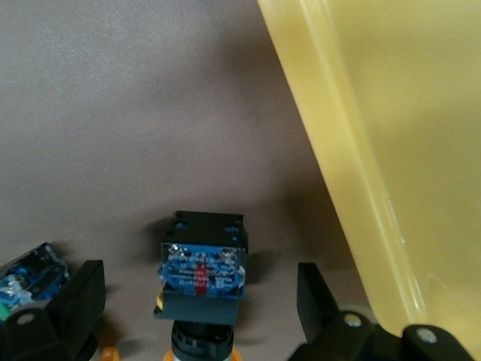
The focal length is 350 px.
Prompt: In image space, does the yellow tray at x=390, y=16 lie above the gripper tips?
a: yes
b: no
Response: a

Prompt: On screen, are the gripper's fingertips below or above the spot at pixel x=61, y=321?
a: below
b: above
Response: b

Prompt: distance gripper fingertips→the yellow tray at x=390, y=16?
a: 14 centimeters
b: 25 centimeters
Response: a

